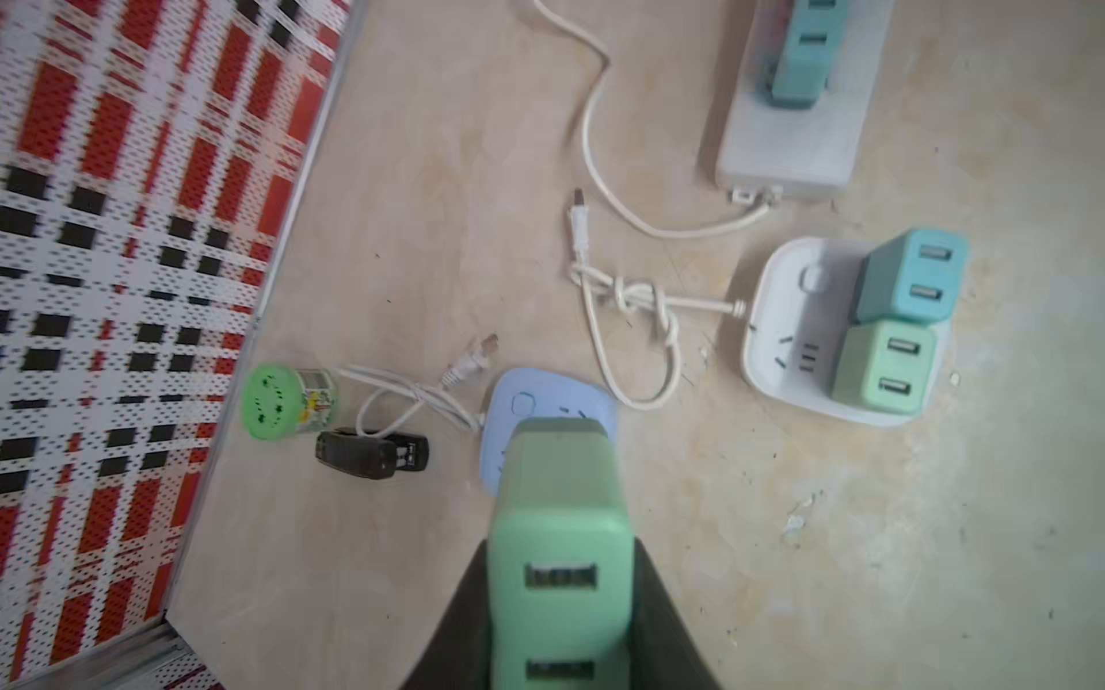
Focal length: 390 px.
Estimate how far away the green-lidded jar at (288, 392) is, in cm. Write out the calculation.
True span ≈ 6.0 cm
Endpoints: (287, 436), (290, 367)
Apparent span = √((290 − 287)² + (436 − 367)²) = 69 px
Distance from the camera = focal length × true span / apparent span = 390 × 6.0 / 69 = 33.9 cm
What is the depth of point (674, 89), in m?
0.308
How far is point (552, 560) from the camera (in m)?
0.067
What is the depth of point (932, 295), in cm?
18.2
